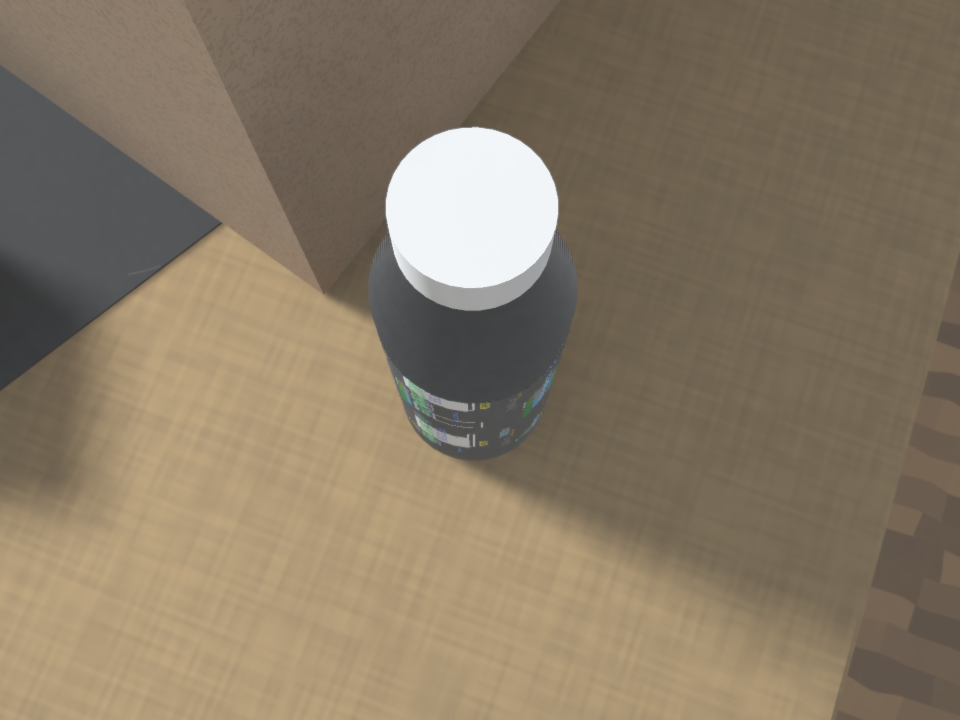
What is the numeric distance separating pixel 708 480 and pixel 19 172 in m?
0.245

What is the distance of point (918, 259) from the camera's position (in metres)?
0.325

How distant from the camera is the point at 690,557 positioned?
0.987 ft

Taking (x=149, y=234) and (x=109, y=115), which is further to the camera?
(x=149, y=234)

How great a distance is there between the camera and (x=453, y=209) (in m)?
0.173

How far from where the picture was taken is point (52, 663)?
29.3cm

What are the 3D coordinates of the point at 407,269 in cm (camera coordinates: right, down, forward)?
(-1.3, -1.6, 17.6)

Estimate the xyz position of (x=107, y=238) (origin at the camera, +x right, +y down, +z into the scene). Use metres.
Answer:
(-0.121, -0.040, 0.324)

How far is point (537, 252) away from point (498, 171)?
0.016 metres

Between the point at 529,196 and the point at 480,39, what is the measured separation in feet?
0.475

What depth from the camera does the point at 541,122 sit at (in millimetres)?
336

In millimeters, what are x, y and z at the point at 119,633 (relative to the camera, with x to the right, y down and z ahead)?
(-107, 81, 295)

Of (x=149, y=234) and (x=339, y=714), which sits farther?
(x=149, y=234)

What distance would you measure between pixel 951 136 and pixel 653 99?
0.101m

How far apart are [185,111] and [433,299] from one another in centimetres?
9.0

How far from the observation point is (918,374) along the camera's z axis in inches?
12.41

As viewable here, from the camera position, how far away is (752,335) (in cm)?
31.8

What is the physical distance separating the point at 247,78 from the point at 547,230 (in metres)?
0.072

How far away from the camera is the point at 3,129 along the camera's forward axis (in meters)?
0.334

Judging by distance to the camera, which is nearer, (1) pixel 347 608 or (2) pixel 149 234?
(1) pixel 347 608

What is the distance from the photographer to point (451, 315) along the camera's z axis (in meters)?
0.189
